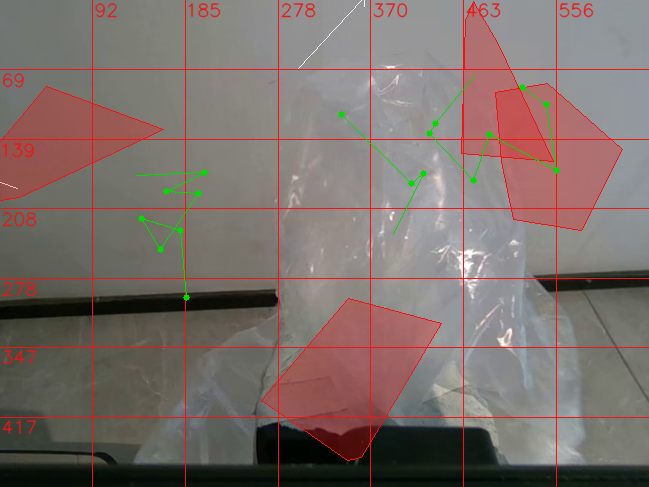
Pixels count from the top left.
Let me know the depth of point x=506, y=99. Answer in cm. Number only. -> 60.9
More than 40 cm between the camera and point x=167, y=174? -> yep
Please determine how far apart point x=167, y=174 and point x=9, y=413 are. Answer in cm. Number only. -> 49.9
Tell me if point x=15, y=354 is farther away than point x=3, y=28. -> yep
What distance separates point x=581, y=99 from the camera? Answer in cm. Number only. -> 61.8
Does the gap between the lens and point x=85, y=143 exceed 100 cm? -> nope
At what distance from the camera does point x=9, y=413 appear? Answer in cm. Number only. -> 72.0
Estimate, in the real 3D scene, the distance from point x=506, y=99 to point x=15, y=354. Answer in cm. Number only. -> 93.4
